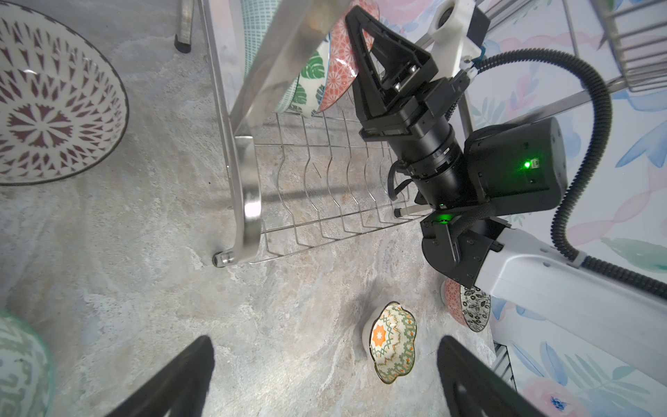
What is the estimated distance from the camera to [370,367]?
1.143 feet

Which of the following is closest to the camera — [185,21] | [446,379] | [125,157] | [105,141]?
[446,379]

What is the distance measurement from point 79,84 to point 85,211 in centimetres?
9.7

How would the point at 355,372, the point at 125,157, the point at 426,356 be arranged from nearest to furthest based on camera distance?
the point at 125,157, the point at 355,372, the point at 426,356

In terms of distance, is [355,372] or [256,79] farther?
[355,372]

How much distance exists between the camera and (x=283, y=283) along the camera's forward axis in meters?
0.291

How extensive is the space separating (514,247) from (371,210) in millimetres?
206

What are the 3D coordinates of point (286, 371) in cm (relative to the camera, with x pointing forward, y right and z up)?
(27.8, -4.9, -17.5)

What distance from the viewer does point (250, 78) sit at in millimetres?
94

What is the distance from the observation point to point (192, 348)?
0.081 meters

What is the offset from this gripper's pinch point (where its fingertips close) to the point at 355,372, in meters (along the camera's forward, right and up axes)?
(0.238, 0.040, -0.160)

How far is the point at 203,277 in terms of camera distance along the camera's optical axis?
0.796 ft

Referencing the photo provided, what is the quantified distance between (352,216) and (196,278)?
22.4 centimetres

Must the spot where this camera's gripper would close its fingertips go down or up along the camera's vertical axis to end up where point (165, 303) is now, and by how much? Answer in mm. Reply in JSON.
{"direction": "down", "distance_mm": 29}

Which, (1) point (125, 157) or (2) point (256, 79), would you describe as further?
(1) point (125, 157)

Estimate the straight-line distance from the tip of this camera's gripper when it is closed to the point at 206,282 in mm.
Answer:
196

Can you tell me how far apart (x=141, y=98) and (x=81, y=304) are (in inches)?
7.23

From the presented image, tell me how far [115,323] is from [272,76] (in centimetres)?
24.0

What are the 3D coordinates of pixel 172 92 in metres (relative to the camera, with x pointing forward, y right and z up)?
(0.251, -0.167, 0.122)

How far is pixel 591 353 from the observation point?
1.589 feet

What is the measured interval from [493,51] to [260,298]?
70.3 centimetres

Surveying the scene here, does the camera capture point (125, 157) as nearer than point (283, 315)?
Yes

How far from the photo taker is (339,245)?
349 mm

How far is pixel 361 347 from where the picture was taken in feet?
1.130

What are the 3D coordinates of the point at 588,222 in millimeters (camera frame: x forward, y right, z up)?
(462, 515, -16)

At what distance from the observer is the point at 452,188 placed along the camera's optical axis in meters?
0.249

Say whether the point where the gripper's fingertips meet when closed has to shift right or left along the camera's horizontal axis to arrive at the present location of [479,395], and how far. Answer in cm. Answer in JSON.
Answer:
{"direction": "right", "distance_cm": 4.7}
